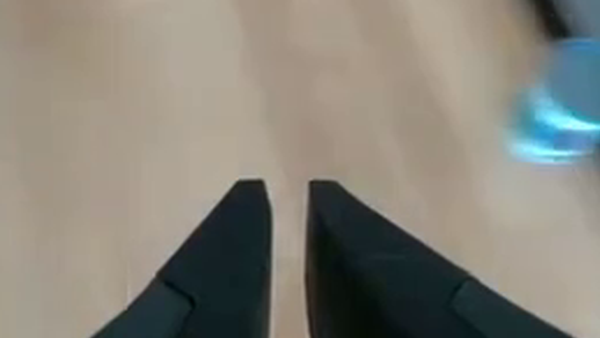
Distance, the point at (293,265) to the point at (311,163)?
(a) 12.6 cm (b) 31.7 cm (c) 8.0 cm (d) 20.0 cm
(c)
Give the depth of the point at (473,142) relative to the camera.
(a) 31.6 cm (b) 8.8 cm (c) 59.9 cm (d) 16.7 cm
(c)
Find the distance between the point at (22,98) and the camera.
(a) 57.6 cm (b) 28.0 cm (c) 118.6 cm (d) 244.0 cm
(a)
